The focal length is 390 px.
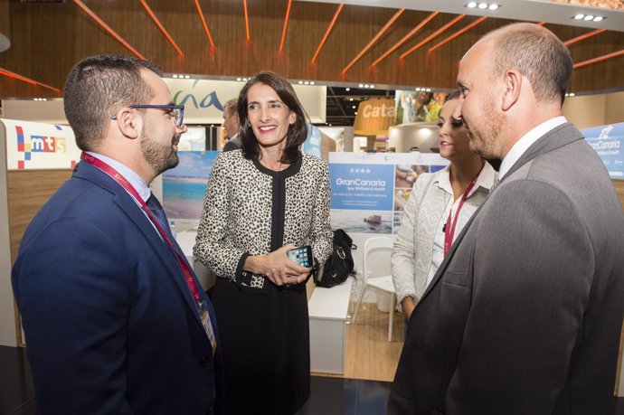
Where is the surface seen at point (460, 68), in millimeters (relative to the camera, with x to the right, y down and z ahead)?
(398, -373, 1038)

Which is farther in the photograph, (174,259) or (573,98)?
(573,98)

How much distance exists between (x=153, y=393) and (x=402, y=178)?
168 inches

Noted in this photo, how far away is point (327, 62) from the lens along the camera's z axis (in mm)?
6332

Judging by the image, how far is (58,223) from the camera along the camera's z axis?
81cm

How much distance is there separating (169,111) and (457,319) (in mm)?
982

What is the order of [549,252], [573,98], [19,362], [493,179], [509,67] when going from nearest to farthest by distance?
[549,252], [509,67], [493,179], [19,362], [573,98]

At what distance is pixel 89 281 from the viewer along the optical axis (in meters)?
0.81

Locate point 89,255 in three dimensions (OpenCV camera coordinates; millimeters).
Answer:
(-470, 101, 817)

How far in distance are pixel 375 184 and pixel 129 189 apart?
4.09 metres

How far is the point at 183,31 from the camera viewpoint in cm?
611

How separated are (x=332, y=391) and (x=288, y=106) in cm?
238

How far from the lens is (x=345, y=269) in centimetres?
434

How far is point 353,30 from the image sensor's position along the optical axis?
6.22 m

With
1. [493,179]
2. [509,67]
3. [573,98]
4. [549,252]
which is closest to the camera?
[549,252]

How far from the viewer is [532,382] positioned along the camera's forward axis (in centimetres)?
73

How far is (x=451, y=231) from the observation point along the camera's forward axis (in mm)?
1680

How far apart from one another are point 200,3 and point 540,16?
469cm

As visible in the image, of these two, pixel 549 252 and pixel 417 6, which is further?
pixel 417 6

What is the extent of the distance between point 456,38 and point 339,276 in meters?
4.69

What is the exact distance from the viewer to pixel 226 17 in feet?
20.0

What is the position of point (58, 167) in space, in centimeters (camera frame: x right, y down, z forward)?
(-277, -43, 423)

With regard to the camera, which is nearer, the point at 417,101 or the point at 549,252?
the point at 549,252
